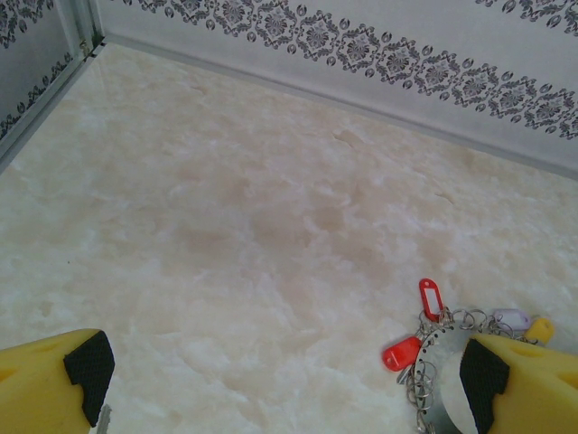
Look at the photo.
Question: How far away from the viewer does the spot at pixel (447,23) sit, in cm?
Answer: Its depth is about 45 cm.

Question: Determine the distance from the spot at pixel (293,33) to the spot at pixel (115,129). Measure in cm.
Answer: approx 27 cm

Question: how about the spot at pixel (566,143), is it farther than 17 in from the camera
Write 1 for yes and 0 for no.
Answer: 1

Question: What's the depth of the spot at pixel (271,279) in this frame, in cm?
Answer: Estimated at 37 cm.

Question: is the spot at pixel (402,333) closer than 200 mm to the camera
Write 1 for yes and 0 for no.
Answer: 0

